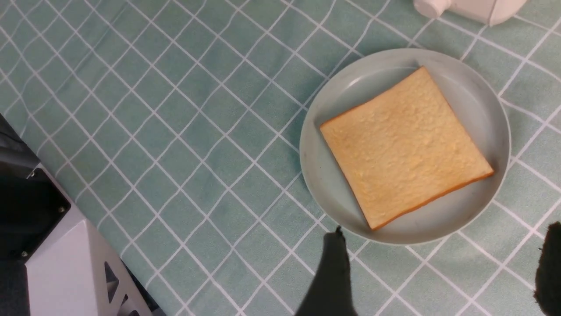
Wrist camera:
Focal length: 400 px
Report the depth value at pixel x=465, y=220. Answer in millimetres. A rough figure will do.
approx. 350 mm
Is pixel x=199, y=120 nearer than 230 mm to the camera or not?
no
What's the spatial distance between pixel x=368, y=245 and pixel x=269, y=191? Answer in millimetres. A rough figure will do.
approx. 117 mm
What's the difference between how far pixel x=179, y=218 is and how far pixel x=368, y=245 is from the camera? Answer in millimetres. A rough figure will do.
approx. 71 mm
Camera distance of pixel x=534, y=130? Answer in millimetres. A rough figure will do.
approx. 356 mm
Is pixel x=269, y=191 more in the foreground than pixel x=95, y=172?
yes
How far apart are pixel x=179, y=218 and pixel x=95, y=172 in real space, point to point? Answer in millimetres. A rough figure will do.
approx. 140 mm
